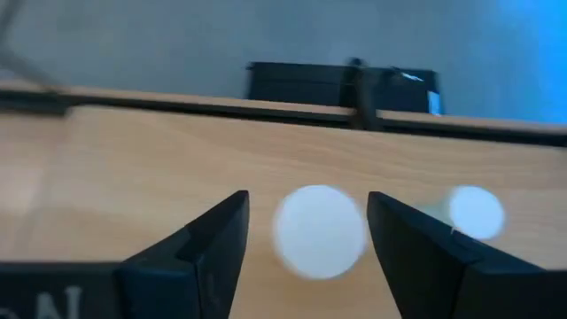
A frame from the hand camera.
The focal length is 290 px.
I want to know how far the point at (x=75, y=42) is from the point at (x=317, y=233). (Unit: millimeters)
1627
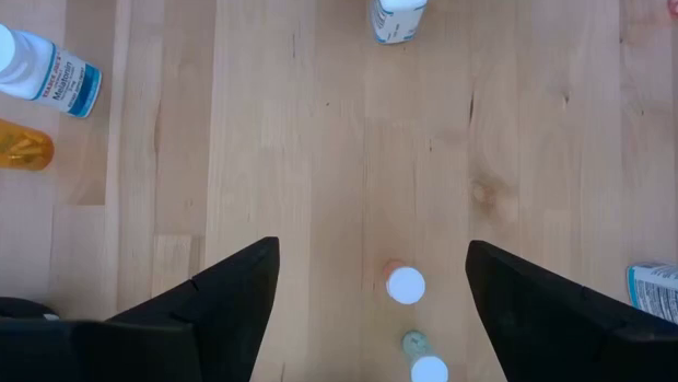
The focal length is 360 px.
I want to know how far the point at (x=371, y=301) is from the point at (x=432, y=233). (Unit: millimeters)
82
